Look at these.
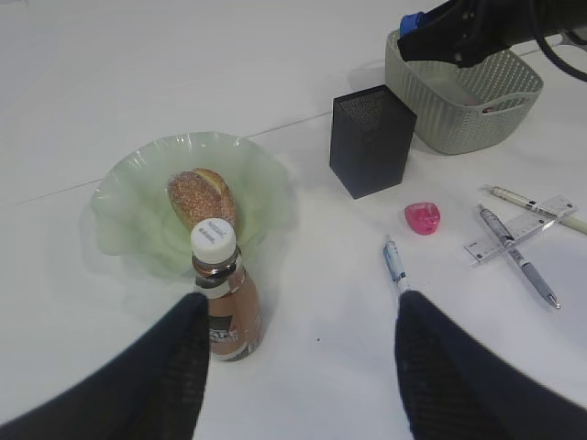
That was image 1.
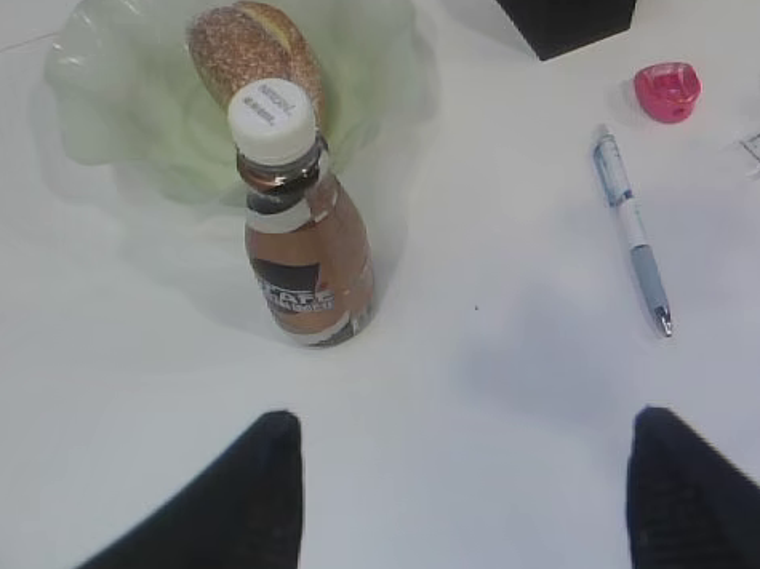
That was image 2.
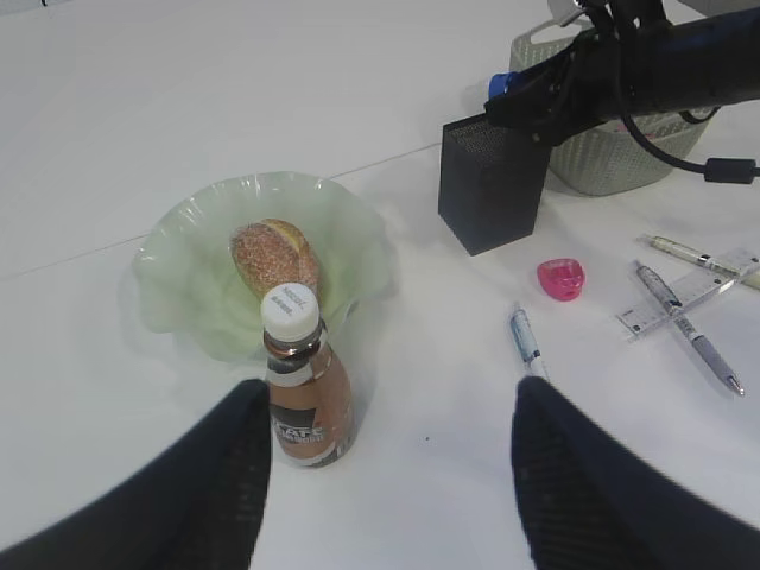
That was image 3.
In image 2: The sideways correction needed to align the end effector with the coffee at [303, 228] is 0.07 m left.
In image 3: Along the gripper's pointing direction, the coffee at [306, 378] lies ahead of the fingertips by 0.21 m.
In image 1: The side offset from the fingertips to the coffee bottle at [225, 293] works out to 0.06 m left.
